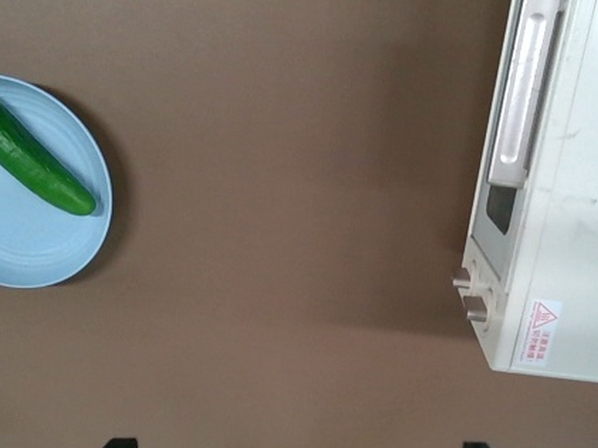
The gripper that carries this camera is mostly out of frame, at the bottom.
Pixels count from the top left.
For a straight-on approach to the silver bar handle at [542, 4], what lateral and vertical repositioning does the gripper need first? 137 millimetres right and 189 millimetres up
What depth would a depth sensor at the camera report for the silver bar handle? 354 millimetres
